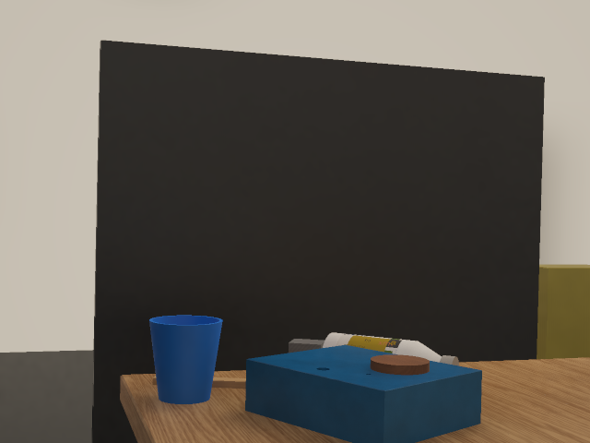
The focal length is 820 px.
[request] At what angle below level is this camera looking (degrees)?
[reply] 1 deg
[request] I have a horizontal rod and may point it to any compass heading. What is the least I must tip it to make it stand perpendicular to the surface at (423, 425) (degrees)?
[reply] 0 deg
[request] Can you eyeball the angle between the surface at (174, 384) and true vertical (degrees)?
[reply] 8 deg
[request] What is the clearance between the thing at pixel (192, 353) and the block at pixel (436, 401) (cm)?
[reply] 4 cm
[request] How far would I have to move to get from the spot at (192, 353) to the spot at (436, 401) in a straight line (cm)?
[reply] 23 cm
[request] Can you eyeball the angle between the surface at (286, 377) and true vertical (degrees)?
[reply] 0 deg
